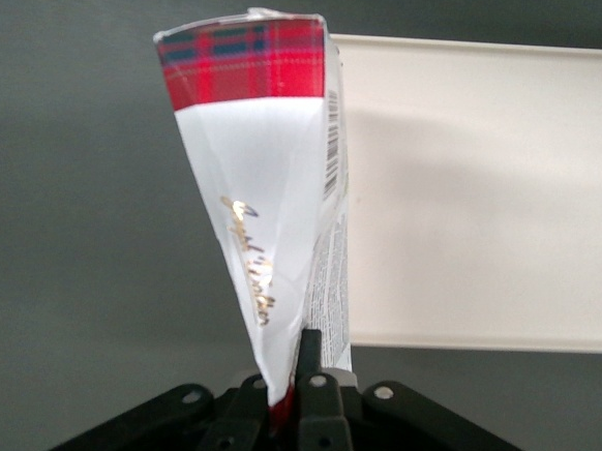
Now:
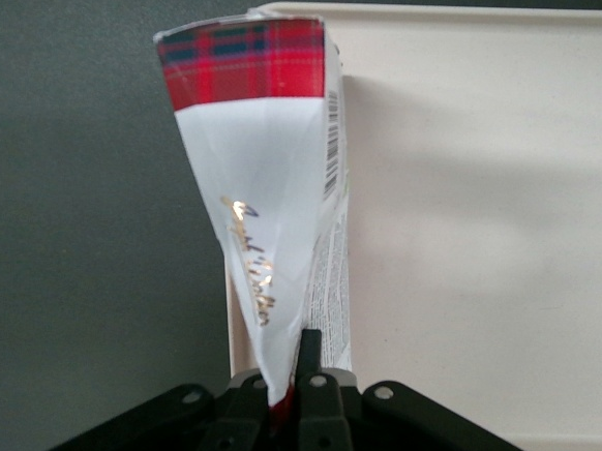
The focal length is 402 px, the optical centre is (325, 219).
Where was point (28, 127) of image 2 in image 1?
[142, 111]
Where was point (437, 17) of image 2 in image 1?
[419, 45]
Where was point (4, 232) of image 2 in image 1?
[118, 183]
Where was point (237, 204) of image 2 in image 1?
moved
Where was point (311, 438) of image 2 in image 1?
on the gripper
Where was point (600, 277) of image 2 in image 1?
[527, 223]
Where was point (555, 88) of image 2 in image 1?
[496, 94]
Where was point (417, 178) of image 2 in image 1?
[404, 152]
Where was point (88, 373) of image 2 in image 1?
[168, 288]
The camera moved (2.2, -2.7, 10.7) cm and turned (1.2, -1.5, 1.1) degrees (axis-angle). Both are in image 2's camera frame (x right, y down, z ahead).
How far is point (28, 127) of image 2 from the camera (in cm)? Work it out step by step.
Match in image 1: (142, 111)
Lens distortion: small
Without the rotation = (142, 111) rotated by (-1.2, 1.5, -1.1) degrees = (154, 125)
Shift in x = 154 - 28 = 126 px
Pixels from centre = 154 - 325 = -171 px
Depth = (focal length · move right - pixels from centre · move ahead) / shift = (402 · 2.2 - (-171) · 10.7) / 126 = (884.4 - (-1829.7)) / 126 = 2714.1 / 126 = 21.5 cm
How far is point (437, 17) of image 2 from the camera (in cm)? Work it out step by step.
Match in image 1: (419, 45)
Lens distortion: small
Without the rotation = (419, 45) rotated by (-1.2, 1.5, -1.1) degrees = (426, 52)
Shift in y = 52 - 17 = 35 px
Pixels from centre = 52 - 219 = -167 px
Depth = (focal length · move down - pixels from centre · move ahead) / shift = (402 · (-2.7) - (-167) · 10.7) / 35 = (-1085.4 - (-1786.9)) / 35 = 701.5 / 35 = 20.0 cm
